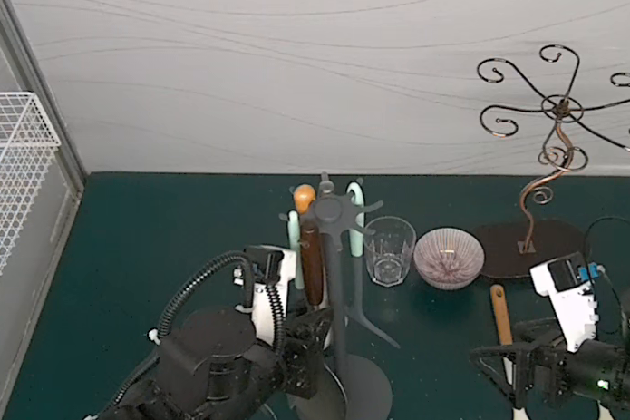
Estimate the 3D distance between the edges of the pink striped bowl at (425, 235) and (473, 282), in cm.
10.9
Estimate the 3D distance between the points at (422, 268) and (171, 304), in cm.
62.3
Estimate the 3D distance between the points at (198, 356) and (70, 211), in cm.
86.4
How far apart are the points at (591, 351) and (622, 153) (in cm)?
29.5
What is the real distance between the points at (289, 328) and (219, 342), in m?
0.124
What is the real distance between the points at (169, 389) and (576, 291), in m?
0.389
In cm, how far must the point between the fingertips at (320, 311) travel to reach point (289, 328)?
8.9
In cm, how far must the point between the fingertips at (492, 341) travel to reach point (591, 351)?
12.2
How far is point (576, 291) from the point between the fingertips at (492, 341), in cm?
13.0
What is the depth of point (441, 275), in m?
1.087
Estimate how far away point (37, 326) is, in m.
1.029
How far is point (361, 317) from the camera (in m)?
0.830
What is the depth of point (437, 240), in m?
1.090
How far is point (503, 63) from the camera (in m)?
0.913
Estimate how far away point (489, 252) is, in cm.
105.1
